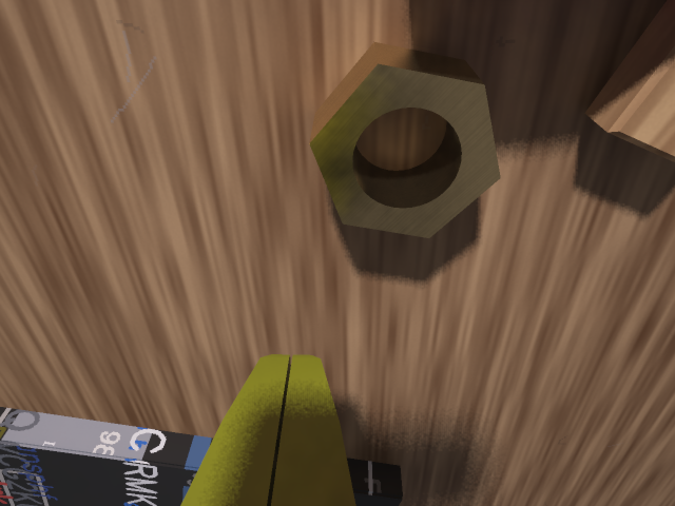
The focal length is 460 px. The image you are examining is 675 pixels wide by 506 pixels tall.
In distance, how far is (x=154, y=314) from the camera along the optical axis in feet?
0.53

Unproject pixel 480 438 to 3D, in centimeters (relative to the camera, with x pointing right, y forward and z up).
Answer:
(6.2, 20.1, -8.1)

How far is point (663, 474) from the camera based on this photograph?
0.21 metres

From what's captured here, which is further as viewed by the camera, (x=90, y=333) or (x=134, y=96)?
(x=90, y=333)

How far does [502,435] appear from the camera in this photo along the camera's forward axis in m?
0.20

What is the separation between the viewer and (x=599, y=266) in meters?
0.14

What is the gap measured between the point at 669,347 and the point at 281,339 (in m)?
0.14

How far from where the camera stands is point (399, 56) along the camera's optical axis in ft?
0.33

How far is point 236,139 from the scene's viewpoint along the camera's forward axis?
12.3 centimetres

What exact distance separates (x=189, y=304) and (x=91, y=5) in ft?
0.30

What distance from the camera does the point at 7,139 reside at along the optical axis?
0.12m

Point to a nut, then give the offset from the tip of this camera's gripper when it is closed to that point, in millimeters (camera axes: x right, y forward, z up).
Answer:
(426, 182), offset (33, 17, 41)

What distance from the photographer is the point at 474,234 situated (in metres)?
0.14

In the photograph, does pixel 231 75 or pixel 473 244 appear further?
pixel 473 244

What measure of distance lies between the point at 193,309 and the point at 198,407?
5.7cm

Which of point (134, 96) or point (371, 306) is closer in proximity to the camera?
point (134, 96)

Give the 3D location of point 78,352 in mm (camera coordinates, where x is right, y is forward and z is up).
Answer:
(-99, 175, -38)

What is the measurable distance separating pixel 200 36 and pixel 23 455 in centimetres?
18.7
